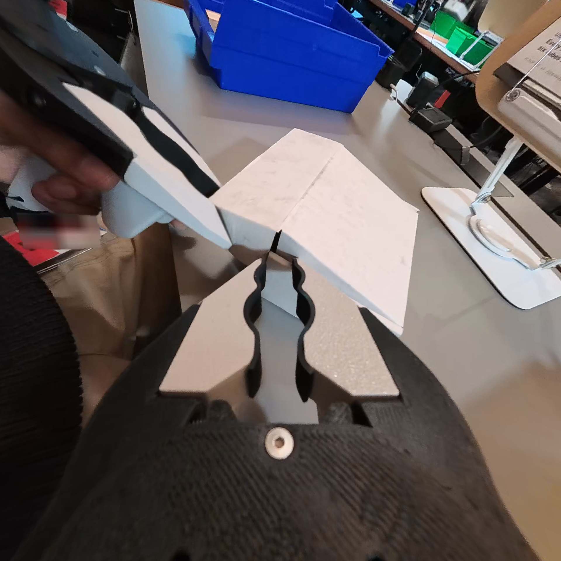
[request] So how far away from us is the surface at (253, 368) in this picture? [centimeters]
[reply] Looks like 7.1 centimeters.
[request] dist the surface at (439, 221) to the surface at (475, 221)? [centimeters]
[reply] Estimated: 7.0 centimeters.
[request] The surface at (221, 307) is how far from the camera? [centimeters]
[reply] 9.3 centimeters, roughly.
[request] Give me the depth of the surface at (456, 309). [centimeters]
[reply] 26.6 centimeters.
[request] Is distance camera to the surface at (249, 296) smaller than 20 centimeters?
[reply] Yes
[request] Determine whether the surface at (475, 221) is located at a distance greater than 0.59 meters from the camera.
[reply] No
